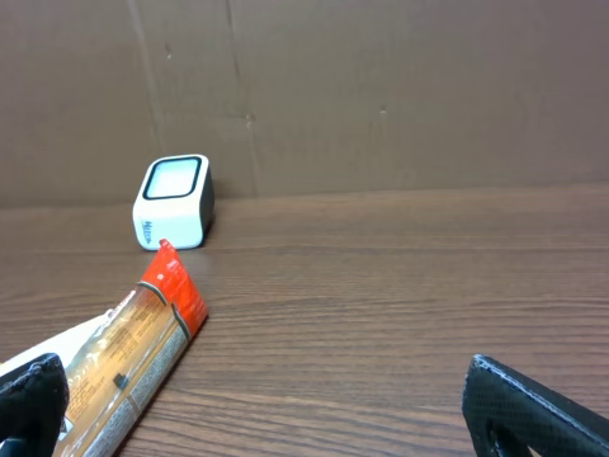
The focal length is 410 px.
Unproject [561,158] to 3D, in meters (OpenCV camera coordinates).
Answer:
(0.340, -0.094, 0.582)

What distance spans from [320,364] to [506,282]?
0.20 meters

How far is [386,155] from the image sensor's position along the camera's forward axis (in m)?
0.61

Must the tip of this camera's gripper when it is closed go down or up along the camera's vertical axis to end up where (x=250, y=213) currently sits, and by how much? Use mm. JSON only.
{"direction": "up", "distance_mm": 56}

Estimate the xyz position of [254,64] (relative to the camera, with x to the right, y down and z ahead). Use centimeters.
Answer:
(-7.1, -23.1, 57.2)

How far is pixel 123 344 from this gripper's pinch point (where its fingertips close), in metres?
0.24

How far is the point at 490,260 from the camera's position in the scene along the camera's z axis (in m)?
0.45

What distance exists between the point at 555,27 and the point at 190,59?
463mm

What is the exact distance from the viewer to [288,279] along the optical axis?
446mm

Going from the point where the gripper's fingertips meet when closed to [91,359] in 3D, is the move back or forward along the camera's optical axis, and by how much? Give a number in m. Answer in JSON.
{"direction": "forward", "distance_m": 0.180}

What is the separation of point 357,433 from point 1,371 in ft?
0.87

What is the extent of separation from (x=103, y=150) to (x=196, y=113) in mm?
186

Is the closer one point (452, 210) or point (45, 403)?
point (45, 403)

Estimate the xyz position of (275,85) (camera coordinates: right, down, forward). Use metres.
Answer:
(-0.042, -0.203, 0.582)

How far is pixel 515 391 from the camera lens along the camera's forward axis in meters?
0.08

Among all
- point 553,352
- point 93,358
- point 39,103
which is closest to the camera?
point 93,358

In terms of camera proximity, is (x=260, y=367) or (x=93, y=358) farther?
(x=260, y=367)

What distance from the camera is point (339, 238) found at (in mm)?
516

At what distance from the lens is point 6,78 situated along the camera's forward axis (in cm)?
62.7

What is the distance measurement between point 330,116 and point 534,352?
1.278ft

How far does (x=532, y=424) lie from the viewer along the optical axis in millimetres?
76

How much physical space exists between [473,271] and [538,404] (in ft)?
1.25

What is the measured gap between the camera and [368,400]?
0.30 m

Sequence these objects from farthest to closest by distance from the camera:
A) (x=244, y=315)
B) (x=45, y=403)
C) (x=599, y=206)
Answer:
(x=599, y=206) → (x=244, y=315) → (x=45, y=403)

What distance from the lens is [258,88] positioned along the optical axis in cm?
58.6

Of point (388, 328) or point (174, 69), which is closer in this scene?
point (388, 328)

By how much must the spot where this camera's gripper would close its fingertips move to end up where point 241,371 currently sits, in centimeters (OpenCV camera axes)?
(-4.2, 8.2, 23.9)
